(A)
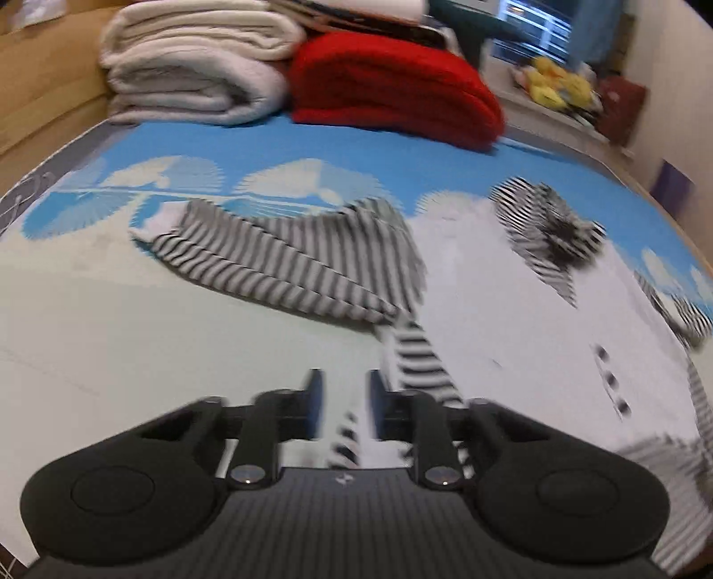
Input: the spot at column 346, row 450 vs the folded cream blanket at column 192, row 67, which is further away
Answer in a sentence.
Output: The farther one is the folded cream blanket at column 192, row 67.
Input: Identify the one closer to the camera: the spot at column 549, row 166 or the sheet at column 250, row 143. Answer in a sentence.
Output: The nearer one is the sheet at column 250, row 143.
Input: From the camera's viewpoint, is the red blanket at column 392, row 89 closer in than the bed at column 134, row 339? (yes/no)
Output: No
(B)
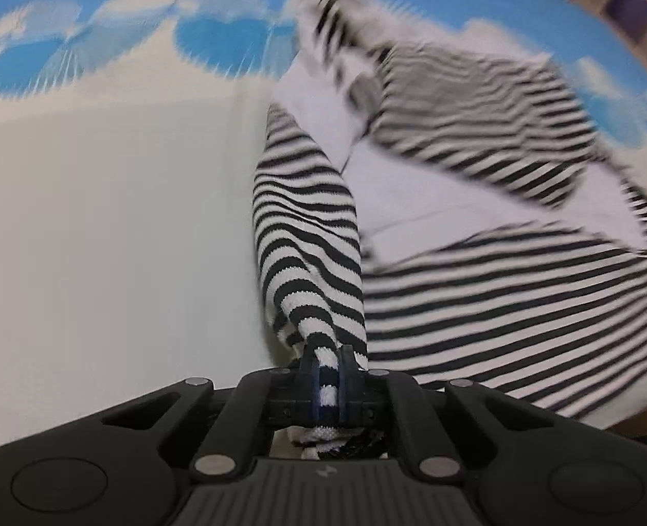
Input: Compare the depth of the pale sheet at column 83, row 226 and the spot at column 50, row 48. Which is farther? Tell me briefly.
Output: the spot at column 50, row 48
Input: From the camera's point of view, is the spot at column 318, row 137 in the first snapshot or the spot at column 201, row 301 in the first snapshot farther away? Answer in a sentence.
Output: The spot at column 318, row 137 in the first snapshot is farther.
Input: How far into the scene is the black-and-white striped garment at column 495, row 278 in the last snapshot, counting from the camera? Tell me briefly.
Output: Roughly 28.8 cm from the viewpoint.
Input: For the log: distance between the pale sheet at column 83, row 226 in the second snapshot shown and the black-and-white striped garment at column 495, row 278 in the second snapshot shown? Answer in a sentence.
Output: That's roughly 32.9 cm.
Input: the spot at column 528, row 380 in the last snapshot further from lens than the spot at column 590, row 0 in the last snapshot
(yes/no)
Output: No
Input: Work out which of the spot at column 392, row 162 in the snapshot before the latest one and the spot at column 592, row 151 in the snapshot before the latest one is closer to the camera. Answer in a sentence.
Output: The spot at column 392, row 162 in the snapshot before the latest one is closest.
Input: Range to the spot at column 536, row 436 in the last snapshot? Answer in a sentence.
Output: Its depth is about 6.3 cm.
